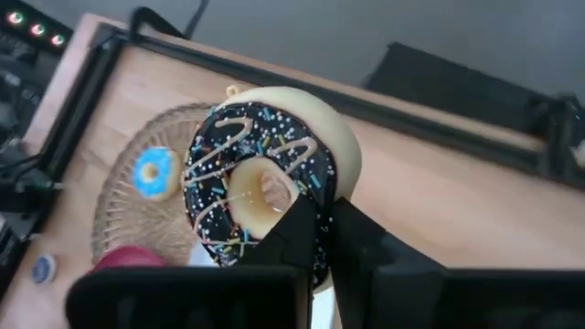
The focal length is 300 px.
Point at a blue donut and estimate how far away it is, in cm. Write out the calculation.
Location: (157, 164)
Endpoints: (156, 147), (156, 197)
Apparent span = 197 - 147 = 50 px
True span: about 7.9 cm
Distance from the camera = focal length * true span / apparent span = 300 * 7.9 / 50 = 47.4 cm
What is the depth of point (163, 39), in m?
0.548
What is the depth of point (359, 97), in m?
0.375
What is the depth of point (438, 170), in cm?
32.6
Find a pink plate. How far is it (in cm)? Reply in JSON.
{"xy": [126, 256], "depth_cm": 44.7}
